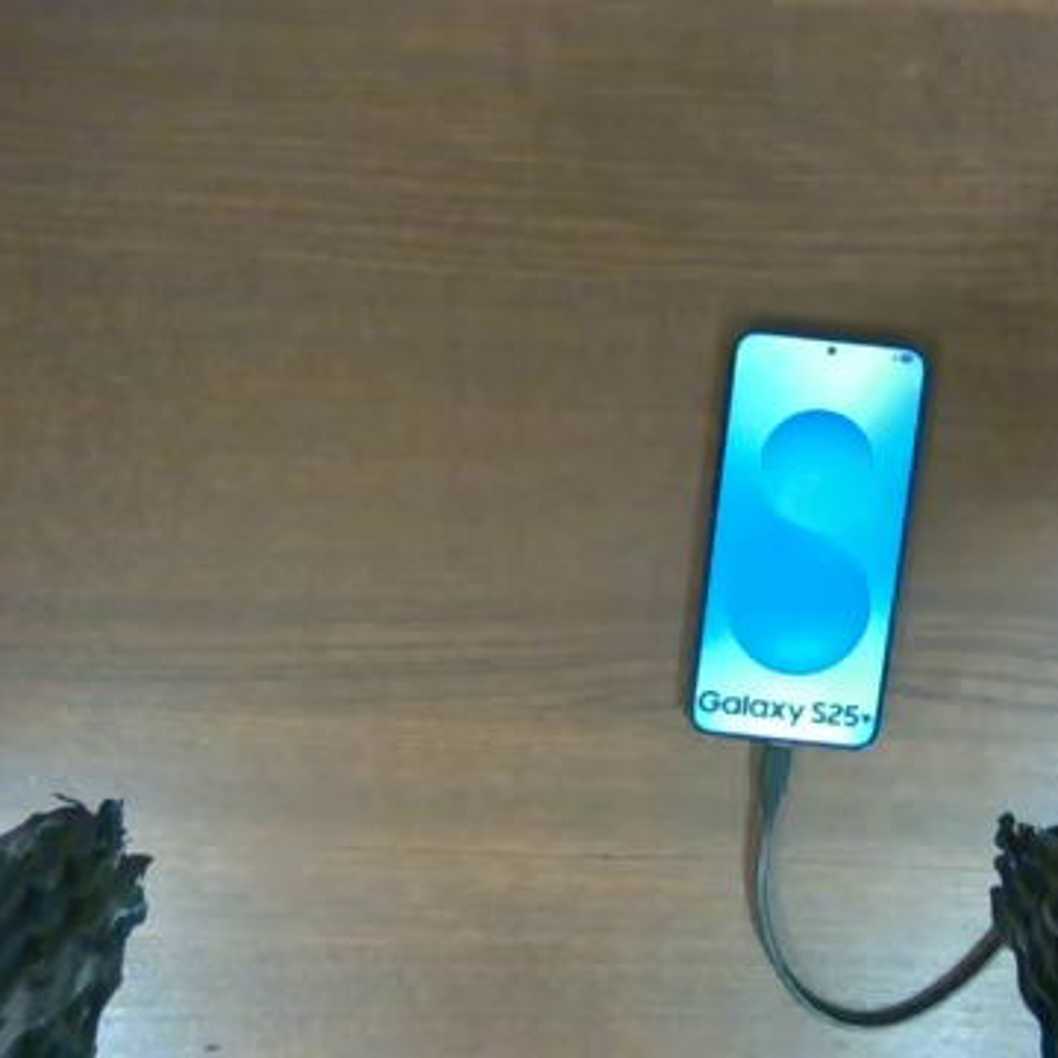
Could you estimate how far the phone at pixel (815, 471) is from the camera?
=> 0.369 metres
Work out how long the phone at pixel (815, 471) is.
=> 0.159 metres
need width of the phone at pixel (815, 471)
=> 0.073 metres
